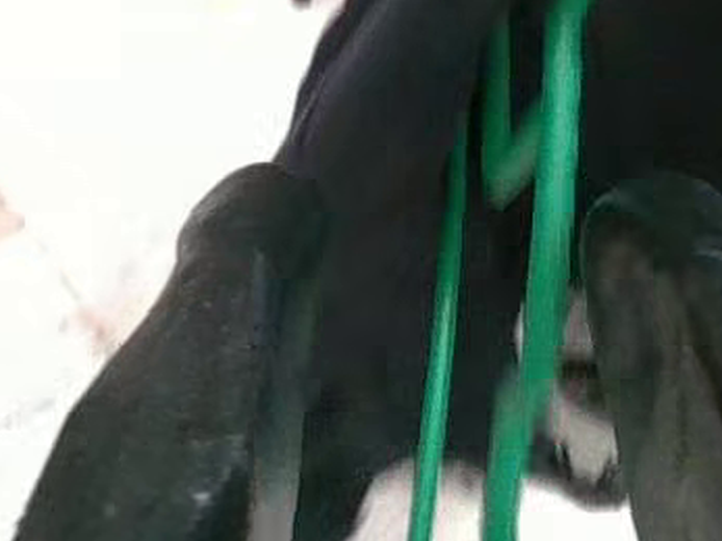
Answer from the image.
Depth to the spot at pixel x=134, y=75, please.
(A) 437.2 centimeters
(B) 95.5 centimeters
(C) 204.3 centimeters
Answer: B
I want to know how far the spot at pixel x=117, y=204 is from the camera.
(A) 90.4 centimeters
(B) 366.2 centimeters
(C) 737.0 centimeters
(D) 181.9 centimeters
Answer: A
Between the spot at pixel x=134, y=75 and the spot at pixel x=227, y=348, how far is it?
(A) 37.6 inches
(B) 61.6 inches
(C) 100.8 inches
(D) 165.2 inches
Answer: A
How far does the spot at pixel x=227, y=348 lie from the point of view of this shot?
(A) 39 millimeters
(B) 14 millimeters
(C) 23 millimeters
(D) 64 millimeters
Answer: D
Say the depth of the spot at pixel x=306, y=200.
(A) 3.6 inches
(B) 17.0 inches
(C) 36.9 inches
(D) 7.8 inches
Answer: A
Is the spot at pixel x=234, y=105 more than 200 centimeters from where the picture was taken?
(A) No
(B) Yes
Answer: A
